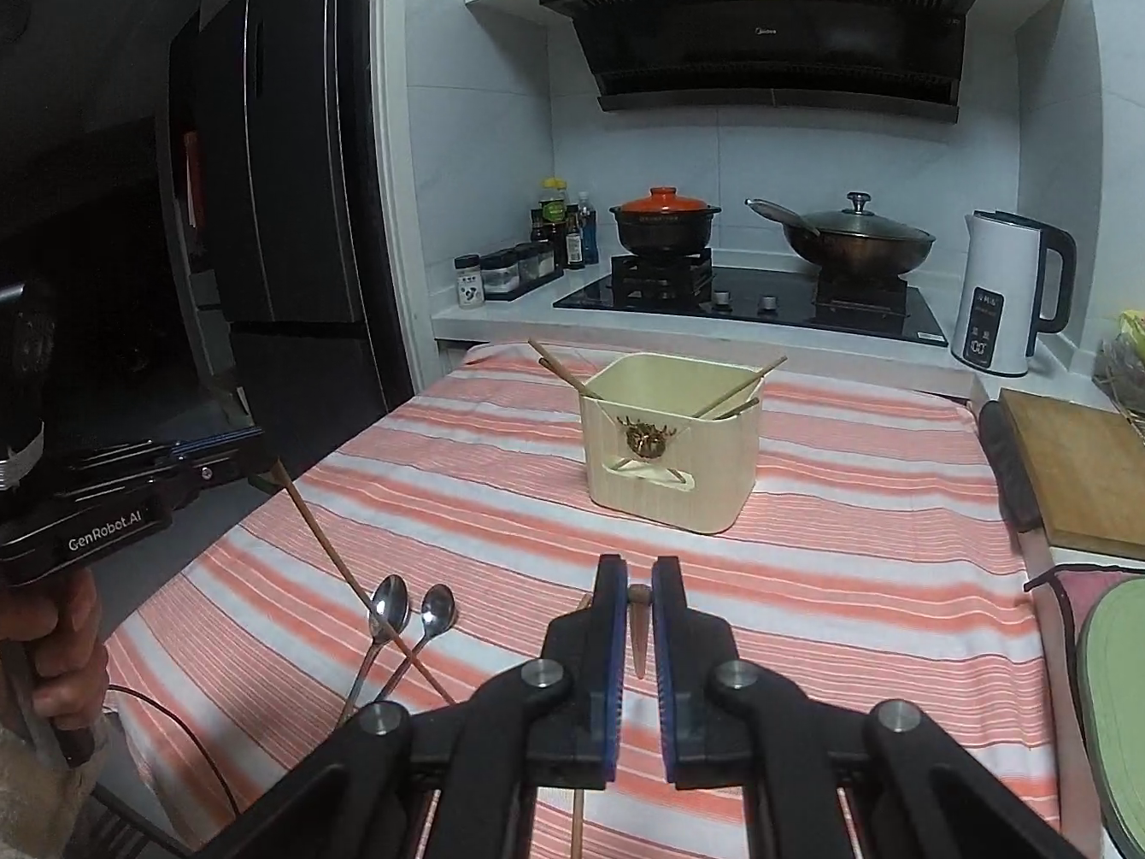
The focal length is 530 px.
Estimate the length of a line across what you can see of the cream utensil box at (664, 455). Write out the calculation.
Actual span ≈ 18.1 cm
Edges: (655, 521), (679, 357)
Span in the image = √((679 − 655)² + (521 − 357)²) = 166 px
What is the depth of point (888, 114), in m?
1.00
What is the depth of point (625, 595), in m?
0.11
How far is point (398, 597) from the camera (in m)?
0.41
